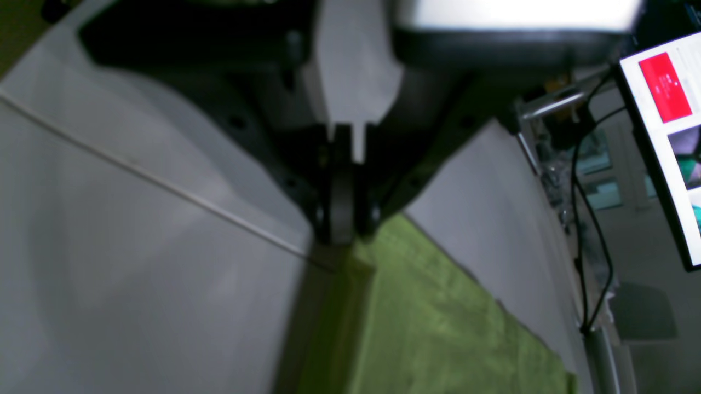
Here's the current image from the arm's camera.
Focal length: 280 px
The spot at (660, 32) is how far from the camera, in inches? approximately 20.0 in
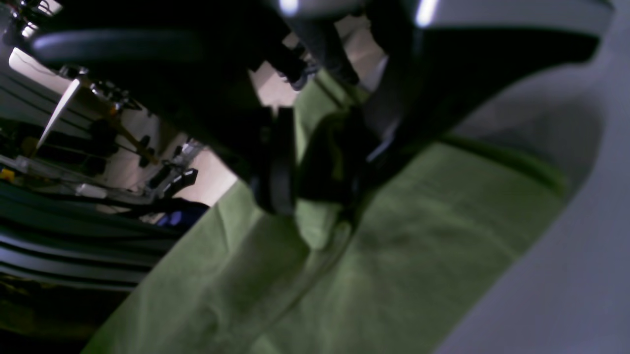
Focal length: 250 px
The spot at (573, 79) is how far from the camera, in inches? approximately 3.7 in
